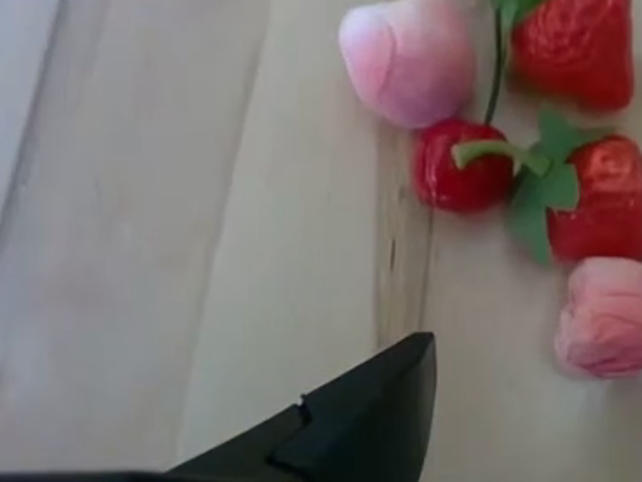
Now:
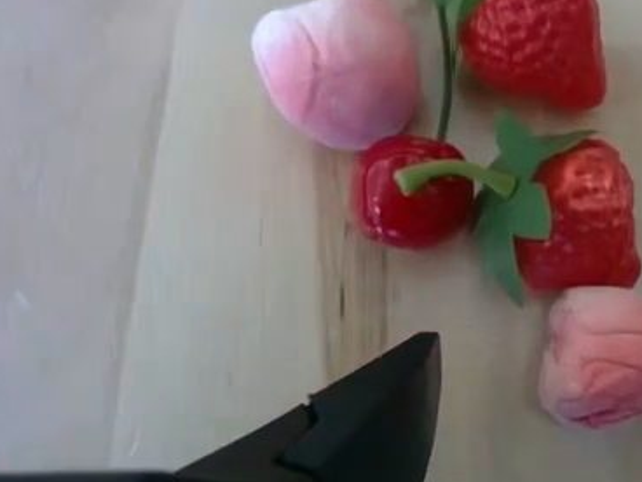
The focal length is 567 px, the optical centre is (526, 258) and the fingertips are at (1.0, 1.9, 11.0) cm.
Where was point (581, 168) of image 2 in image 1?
[607, 156]
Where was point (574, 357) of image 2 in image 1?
[587, 312]
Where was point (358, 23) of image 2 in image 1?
[431, 23]
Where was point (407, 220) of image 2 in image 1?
[458, 188]
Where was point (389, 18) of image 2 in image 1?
[455, 19]
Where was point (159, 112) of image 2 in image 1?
[251, 85]
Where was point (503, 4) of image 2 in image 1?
[552, 14]
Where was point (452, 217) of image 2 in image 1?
[494, 189]
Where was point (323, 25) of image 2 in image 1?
[403, 22]
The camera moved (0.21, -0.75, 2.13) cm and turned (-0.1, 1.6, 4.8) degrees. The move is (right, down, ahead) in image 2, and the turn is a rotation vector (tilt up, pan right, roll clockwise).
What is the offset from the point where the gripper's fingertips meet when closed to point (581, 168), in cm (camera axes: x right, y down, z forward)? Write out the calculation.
In image 1: (607, 156)
Lens distortion: small
Without the rotation = (607, 156) rotated by (0.1, -1.6, -4.8) degrees = (582, 150)
Parallax in y = 150 - 168 = -18 px
Pixels from centre = 150 - 258 = -108 px
Depth = (focal length · move down - pixels from centre · move ahead) / parallax = (567 · (-0.75) - (-108) · 2.13) / (-18) = (-425.25 - (-230.04)) / (-18) = -195.21 / (-18) = 10.8 cm
Right of the camera = (x - centre x) · depth / focal length = (581 - 526) · 10.8 / 567 = 1.0 cm
Down from the camera = (y - centre y) · depth / focal length = (168 - 258) · 10.8 / 567 = -1.7 cm
Offset = (right, down, depth) - fingertips = (1.0, -1.7, 10.8) - (1.0, 1.9, 11.0) = (0.0, -3.6, -0.2) cm
Between the fingers? no
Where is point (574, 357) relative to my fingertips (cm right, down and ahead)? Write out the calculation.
In image 1: (587, 312)
Lens distortion: small
Without the rotation = (587, 312) rotated by (0.1, -1.6, -4.8) degrees = (575, 306)
Parallax in y = 306 - 357 = -51 px
Pixels from centre = 306 - 258 = 48 px
Depth = (focal length · move down - pixels from centre · move ahead) / parallax = (567 · (-0.75) - 48 · 2.13) / (-51) = (-425.25 - 102.24) / (-51) = -527.49 / (-51) = 10.3 cm
Right of the camera = (x - centre x) · depth / focal length = (574 - 526) · 10.3 / 567 = 0.9 cm
Down from the camera = (y - centre y) · depth / focal length = (357 - 258) · 10.3 / 567 = 1.8 cm
Offset = (right, down, depth) - fingertips = (0.9, 1.8, 10.3) - (1.0, 1.9, 11.0) = (-0.1, -0.1, -0.7) cm
Between the fingers? yes
